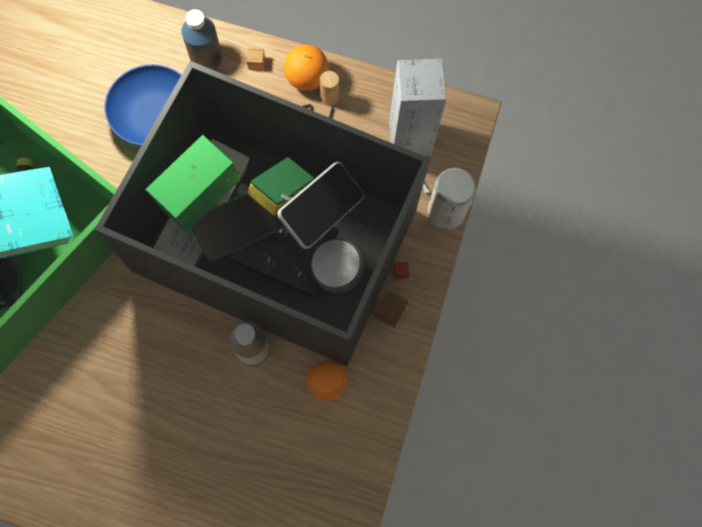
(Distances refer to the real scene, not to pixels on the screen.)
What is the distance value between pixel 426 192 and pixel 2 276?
72.1 cm

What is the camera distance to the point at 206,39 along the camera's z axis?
4.550 ft

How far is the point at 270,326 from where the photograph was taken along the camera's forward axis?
4.190ft

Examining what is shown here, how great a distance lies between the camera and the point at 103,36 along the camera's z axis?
1.49 m

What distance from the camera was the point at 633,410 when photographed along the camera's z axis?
2103mm

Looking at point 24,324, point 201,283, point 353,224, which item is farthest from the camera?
point 353,224

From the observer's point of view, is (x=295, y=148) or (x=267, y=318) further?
(x=295, y=148)

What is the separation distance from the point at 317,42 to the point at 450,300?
0.88 meters

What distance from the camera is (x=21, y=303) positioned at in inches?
47.99

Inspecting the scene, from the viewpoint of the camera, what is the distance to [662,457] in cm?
206.9

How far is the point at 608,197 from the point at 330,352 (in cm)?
131.0

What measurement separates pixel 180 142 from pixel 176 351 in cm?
34.4

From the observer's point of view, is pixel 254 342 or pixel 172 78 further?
pixel 172 78

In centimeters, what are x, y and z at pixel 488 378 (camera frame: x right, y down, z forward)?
(36.3, 30.3, 212.0)

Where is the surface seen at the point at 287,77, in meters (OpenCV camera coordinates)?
(-0.112, -0.331, 1.424)

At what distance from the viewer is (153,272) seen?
1.28 meters

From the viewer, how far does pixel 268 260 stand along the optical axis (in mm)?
1293
